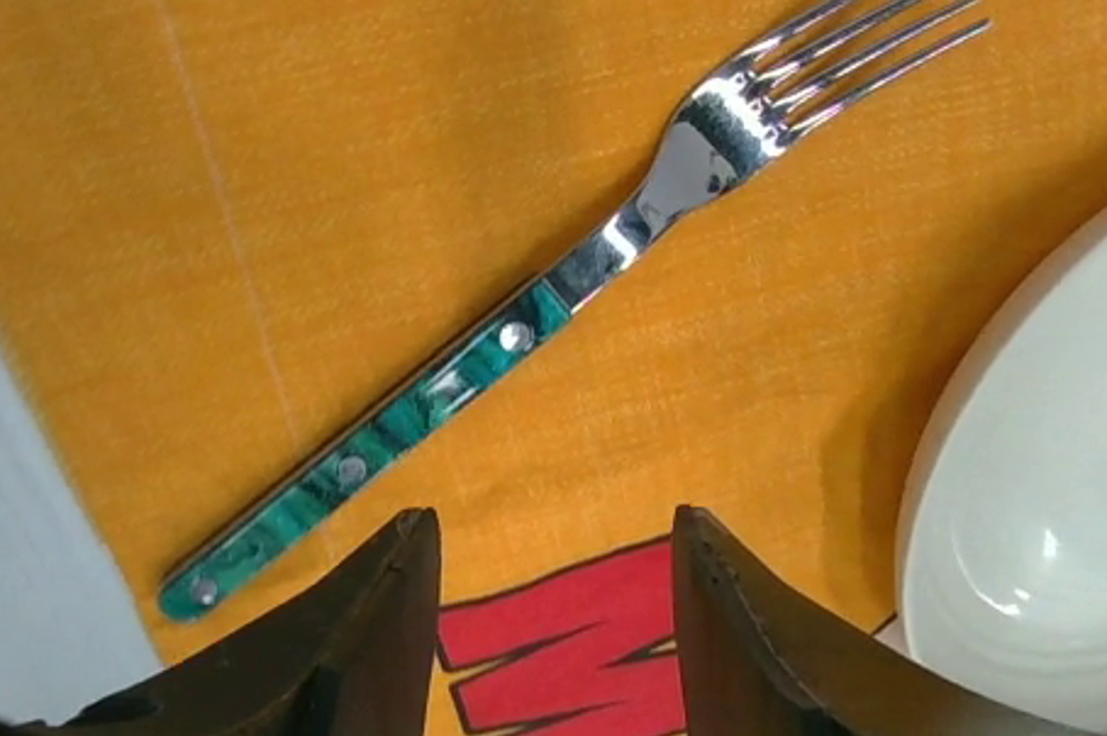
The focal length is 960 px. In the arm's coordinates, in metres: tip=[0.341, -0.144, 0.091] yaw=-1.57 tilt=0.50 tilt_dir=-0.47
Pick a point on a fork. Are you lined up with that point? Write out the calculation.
Fork: at (769, 93)
Where the gripper would land: (485, 382)
Gap right in the image ≈ 0.061 m
Gap up in the image ≈ 0.057 m
Image right, in the arm's axes = (cos(yaw), sin(yaw)) = (cos(-1.57), sin(-1.57)) = (0.001, -1.000)
Image up, in the arm's axes = (-sin(yaw), cos(yaw)) = (1.000, 0.001)
Move = gap right × image right + gap up × image up = 0.061 × (0.001, -1.000) + 0.057 × (1.000, 0.001) = (0.057, -0.061) m
Target = tip + move = (0.341, -0.144) + (0.057, -0.061) = (0.398, -0.205) m
Distance to move = √(0.057² + (-0.061)²) = 0.083 m
Lined up (within 0.02 m)? 0.083 ≥ 0.02, so no
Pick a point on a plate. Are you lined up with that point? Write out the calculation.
Plate: at (1105, 561)
Where the gripper would land: (485, 382)
Gap right in the image ≈ 0.188 m
Gap up in the image ≈ -0.084 m
Image right, in the arm's axes = (cos(yaw), sin(yaw)) = (cos(-1.57), sin(-1.57)) = (0.001, -1.000)
Image up, in the arm's axes = (-sin(yaw), cos(yaw)) = (1.000, 0.001)
Move = gap right × image right + gap up × image up = 0.188 × (0.001, -1.000) + (-0.084) × (1.000, 0.001) = (-0.084, -0.188) m
Target = tip + move = (0.341, -0.144) + (-0.084, -0.188) = (0.257, -0.332) m
Distance to move = √((-0.084)² + (-0.188)²) = 0.206 m
Lined up (within 0.02 m)? 0.206 ≥ 0.02, so no
